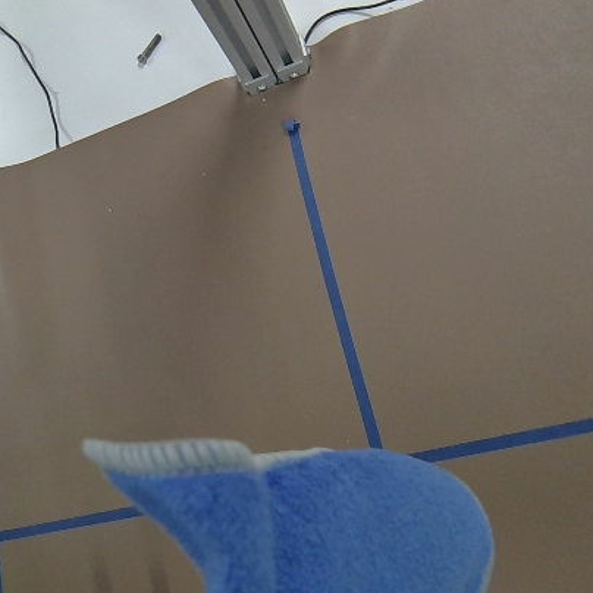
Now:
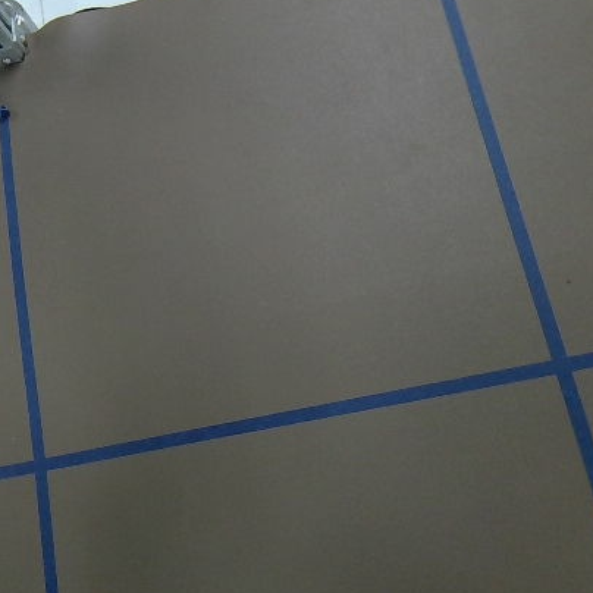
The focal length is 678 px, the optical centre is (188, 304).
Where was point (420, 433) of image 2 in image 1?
out of view
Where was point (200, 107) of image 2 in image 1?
[507, 105]
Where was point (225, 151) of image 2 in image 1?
[541, 147]
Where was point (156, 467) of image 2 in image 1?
[505, 462]
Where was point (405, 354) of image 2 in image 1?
out of view
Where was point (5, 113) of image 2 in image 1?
[296, 127]
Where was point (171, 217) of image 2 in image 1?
[488, 217]
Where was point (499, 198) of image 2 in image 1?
out of view
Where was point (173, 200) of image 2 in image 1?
[489, 200]
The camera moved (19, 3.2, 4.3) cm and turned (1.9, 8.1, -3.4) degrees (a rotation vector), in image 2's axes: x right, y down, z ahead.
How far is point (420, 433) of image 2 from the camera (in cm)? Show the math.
Match in image 1: out of view, so can't triangulate
Depth ~ 48.2 cm
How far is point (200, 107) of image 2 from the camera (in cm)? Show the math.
Match in image 1: (507, 105)
Lens distortion: small
Without the rotation = (507, 105) rotated by (-1.9, -8.1, 3.4) degrees = (404, 155)
Disparity in x = 404 - 200 = 204 px
Pixels from centre = 404 - 188 = 216 px
Depth = (focal length * move right - pixels from centre * move ahead) / disparity = (678 * 19 - 216 * 4.3) / 204 = (12882 - 928.8) / 204 = 11953.2 / 204 = 58.6 cm
